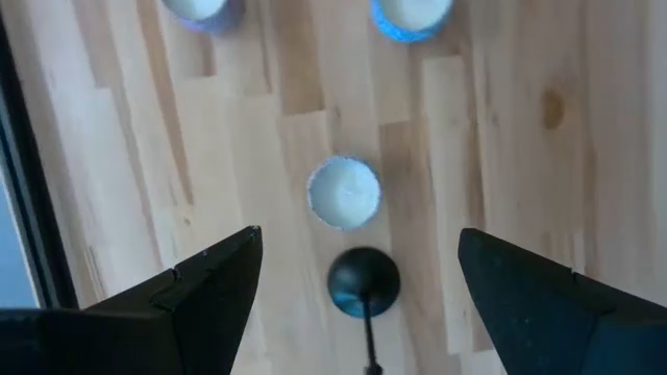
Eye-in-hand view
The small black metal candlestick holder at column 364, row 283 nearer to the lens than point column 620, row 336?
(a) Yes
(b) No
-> b
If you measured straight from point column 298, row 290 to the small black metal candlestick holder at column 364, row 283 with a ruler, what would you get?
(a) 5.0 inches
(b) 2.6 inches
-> b
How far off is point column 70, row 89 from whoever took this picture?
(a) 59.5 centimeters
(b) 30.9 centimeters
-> b
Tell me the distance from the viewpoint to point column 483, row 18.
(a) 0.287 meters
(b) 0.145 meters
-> a
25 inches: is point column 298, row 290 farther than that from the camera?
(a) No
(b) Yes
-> a
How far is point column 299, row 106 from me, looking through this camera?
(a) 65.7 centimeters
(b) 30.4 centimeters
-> b
